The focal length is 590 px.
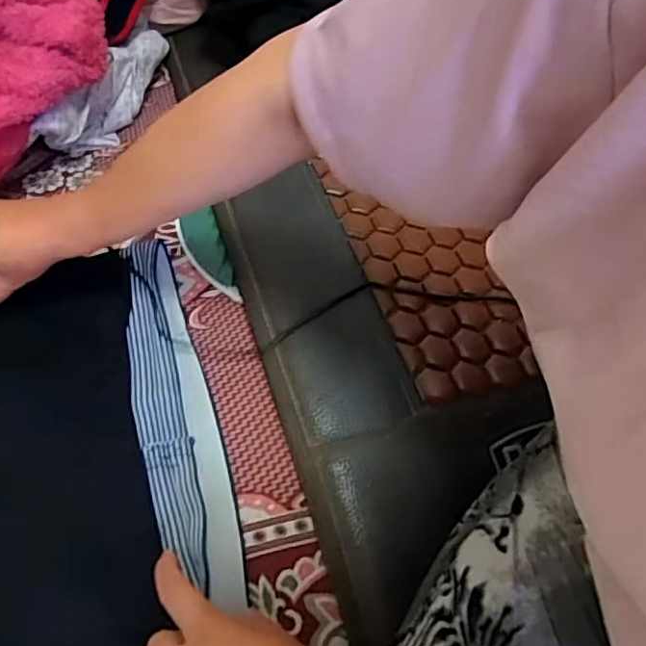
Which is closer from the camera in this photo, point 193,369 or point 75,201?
point 75,201

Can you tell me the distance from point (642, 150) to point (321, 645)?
1.260ft

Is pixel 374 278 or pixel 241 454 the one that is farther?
pixel 374 278

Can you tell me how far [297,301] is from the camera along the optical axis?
0.55m

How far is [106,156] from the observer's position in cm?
64.4

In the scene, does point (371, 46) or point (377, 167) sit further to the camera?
point (377, 167)

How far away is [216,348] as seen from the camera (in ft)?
1.75

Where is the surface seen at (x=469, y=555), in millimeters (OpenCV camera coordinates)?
(82, 136, 393)

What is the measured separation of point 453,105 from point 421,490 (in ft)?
1.10

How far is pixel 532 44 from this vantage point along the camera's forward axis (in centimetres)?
20.4

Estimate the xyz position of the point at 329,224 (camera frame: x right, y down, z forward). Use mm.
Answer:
(3, -104, 601)

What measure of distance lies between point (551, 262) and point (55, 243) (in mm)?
343

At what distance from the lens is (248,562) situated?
1.497 ft

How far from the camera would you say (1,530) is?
409 mm

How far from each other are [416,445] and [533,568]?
0.15 m

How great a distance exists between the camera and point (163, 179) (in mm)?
374

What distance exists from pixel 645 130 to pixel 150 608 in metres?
0.40

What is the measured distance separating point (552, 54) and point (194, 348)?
385 mm

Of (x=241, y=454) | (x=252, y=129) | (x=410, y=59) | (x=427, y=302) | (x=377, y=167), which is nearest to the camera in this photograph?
(x=410, y=59)

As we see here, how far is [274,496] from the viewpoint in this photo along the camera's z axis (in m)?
0.48

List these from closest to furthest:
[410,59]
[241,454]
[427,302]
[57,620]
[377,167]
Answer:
1. [410,59]
2. [377,167]
3. [57,620]
4. [241,454]
5. [427,302]

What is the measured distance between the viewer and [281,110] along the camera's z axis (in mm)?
333

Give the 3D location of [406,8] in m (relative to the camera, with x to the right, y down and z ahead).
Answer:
(0.035, -0.134, 0.242)
